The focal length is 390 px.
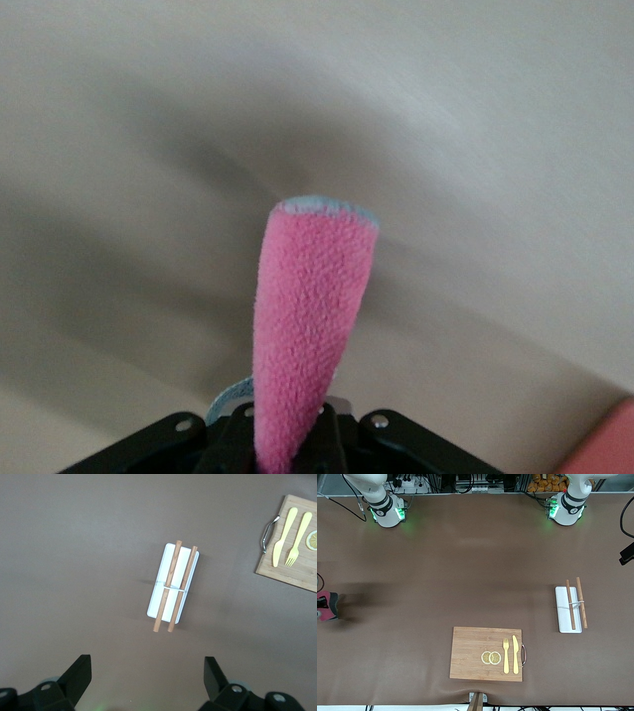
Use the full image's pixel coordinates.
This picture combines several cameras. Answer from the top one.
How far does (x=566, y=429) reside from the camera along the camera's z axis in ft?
0.699

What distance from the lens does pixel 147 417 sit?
0.233 metres

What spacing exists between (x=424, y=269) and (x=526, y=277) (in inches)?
2.01

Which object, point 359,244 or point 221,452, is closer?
point 221,452

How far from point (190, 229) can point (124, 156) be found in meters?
0.048

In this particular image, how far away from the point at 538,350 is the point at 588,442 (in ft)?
0.215

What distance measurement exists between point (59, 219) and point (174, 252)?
6.3 cm

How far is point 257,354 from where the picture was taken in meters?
0.130

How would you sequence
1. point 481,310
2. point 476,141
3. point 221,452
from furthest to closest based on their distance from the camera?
point 481,310 > point 476,141 > point 221,452

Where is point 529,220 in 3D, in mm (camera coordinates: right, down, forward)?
(103, -8, 184)

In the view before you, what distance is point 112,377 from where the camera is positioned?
0.226 metres

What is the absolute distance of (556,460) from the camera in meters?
0.219

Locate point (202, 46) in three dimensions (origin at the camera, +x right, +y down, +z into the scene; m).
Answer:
(-0.052, -0.086, 0.174)

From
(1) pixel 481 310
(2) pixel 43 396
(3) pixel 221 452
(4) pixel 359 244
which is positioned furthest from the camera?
(2) pixel 43 396

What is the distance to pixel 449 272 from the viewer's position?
19.4 cm

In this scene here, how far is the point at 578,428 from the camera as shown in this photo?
21.2 cm

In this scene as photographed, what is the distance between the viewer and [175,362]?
0.723 ft

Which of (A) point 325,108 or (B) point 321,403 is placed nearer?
(B) point 321,403

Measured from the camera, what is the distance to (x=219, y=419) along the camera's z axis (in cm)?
12.2

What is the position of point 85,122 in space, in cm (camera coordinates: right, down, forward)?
(-11.3, -5.6, 18.7)

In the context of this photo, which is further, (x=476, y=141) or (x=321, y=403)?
(x=476, y=141)

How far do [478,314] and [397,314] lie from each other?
0.137ft

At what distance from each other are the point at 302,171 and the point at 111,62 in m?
0.102
